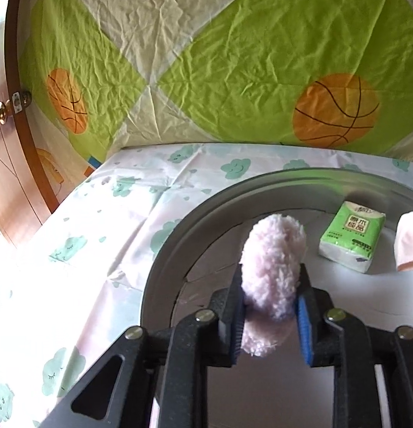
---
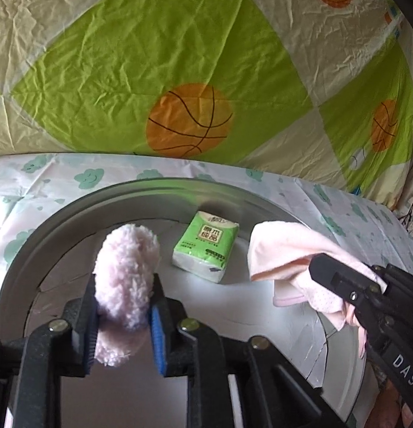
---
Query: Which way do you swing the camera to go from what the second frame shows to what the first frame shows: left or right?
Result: left
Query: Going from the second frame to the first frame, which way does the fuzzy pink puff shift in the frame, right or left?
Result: right
